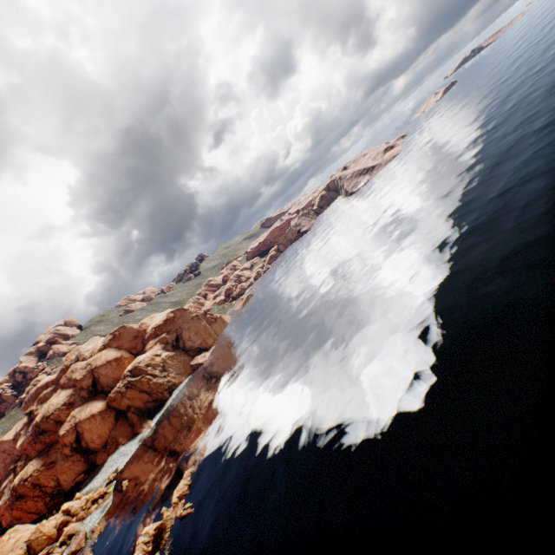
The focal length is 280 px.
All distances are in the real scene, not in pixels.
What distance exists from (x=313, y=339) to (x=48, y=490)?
300ft

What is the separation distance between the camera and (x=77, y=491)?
76312 millimetres

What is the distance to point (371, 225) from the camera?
76.1 metres

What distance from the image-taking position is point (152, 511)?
147 feet

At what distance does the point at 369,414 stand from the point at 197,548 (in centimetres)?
2542

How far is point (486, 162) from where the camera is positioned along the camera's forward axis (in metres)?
54.1

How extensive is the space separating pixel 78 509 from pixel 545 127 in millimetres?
118349

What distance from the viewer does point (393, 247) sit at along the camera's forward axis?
181ft

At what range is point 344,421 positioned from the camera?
30.4 meters

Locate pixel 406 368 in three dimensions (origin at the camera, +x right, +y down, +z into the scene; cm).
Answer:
(1386, 985, 2988)

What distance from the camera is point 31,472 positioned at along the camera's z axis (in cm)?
7856

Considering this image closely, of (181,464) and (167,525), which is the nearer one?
(167,525)

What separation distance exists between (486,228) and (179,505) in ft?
193

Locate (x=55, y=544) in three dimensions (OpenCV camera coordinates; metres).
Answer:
(-44.99, 53.93, 56.12)

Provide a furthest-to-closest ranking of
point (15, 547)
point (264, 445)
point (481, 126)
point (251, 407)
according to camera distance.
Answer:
point (481, 126)
point (15, 547)
point (251, 407)
point (264, 445)

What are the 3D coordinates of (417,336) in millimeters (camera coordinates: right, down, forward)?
(16323, 6823, 32344)

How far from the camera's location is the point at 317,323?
53781mm

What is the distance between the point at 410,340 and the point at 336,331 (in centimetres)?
1483

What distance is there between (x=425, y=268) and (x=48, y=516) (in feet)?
370

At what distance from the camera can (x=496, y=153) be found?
54.2 meters

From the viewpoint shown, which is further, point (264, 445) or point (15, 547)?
point (15, 547)

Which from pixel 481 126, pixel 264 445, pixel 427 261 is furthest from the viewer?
pixel 481 126

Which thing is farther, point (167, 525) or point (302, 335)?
point (302, 335)
